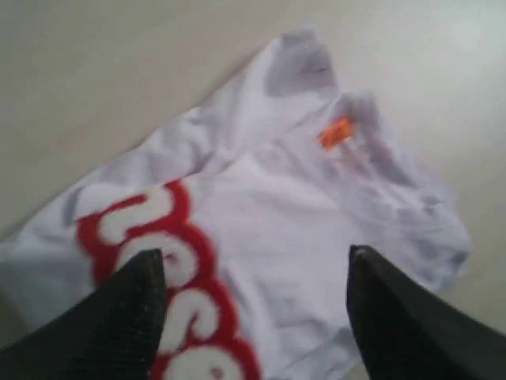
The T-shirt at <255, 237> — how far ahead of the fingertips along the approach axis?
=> 0.145 m.
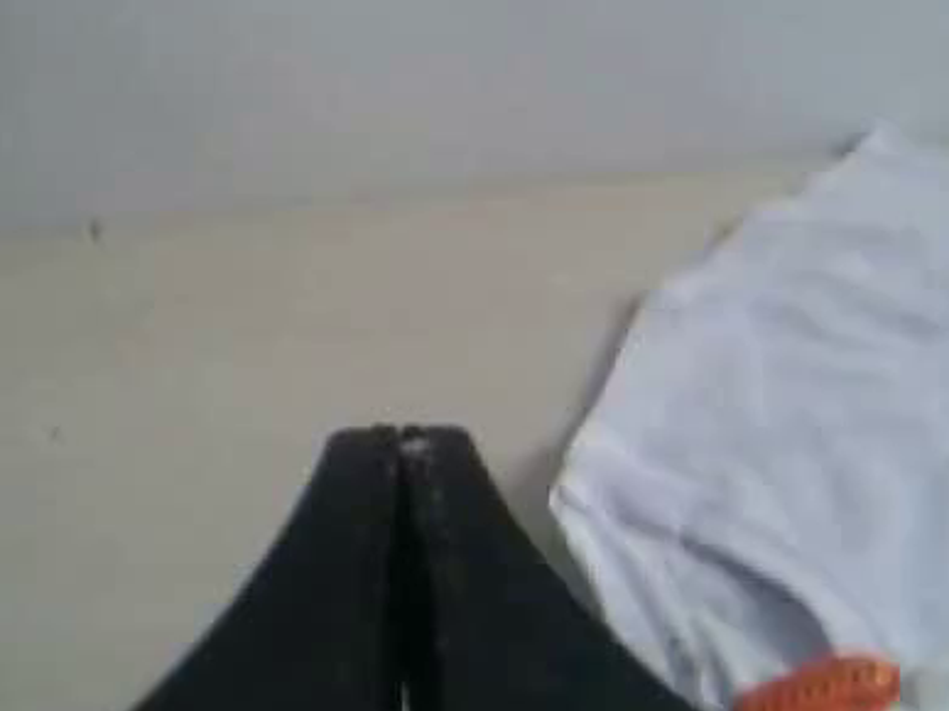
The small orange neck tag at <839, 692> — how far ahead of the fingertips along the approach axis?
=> 0.170 m.
